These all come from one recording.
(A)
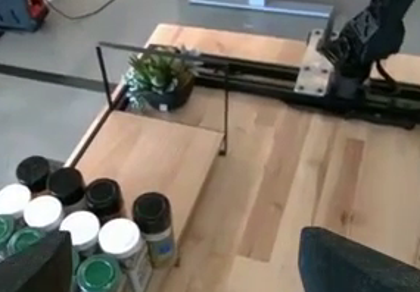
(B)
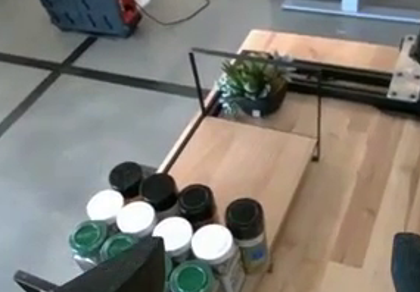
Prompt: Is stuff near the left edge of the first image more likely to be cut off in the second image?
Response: No

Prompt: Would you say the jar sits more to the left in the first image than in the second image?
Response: Yes

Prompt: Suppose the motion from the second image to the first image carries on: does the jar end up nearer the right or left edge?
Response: Left

